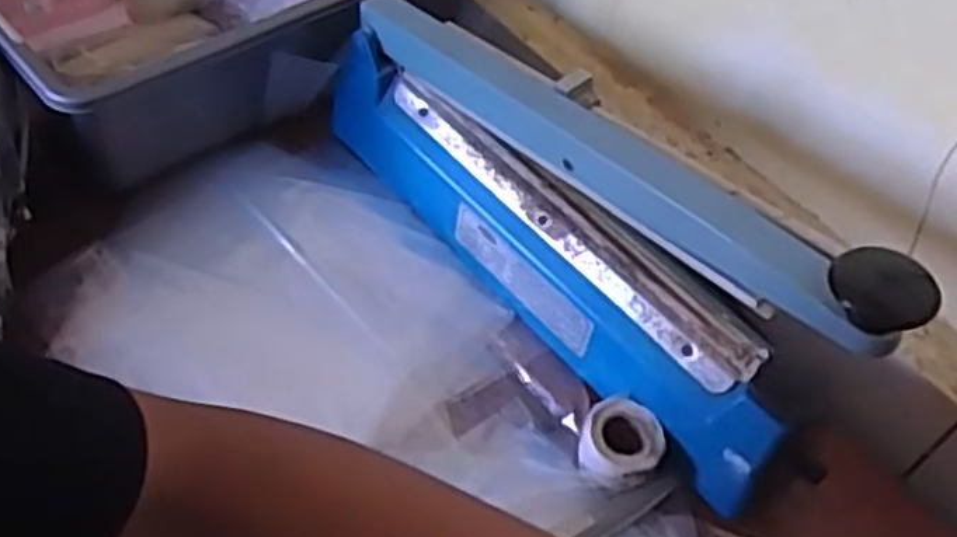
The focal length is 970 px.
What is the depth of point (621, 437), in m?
0.572
